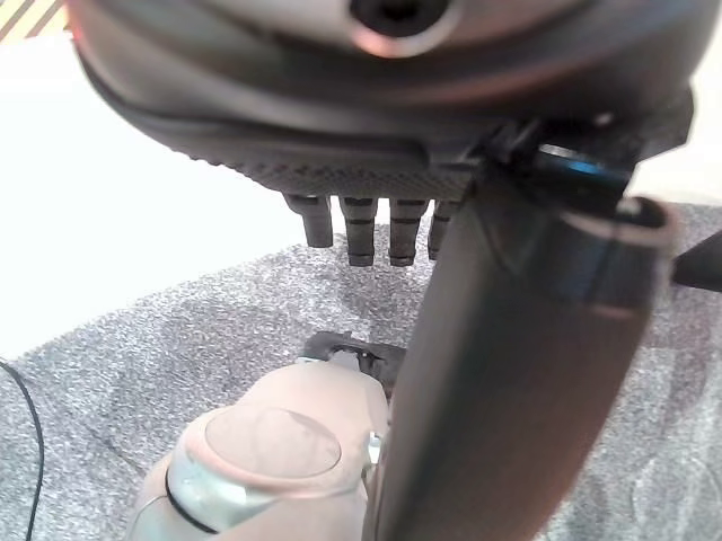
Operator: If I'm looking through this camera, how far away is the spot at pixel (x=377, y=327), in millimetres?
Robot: 506 millimetres
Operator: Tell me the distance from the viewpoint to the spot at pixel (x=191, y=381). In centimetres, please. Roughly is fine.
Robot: 48 centimetres
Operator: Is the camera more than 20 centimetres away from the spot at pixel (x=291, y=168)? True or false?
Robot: False
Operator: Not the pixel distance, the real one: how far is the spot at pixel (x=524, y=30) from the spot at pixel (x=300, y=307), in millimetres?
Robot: 482 millimetres
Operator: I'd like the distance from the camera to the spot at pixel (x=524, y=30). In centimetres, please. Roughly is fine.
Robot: 4 centimetres
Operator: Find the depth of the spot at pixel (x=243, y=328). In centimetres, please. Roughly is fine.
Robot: 49 centimetres
